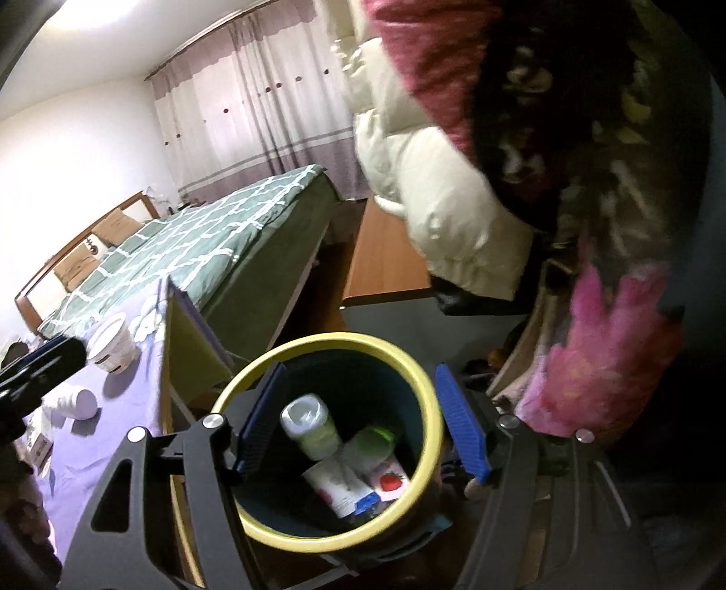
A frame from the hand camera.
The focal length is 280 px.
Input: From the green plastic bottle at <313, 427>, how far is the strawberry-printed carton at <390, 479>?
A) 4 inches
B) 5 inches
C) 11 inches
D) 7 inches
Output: B
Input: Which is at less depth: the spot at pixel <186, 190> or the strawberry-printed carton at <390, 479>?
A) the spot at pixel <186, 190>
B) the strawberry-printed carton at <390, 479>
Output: B
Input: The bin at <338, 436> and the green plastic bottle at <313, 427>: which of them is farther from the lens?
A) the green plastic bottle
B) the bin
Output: B
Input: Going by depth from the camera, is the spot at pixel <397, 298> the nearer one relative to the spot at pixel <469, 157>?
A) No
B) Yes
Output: A
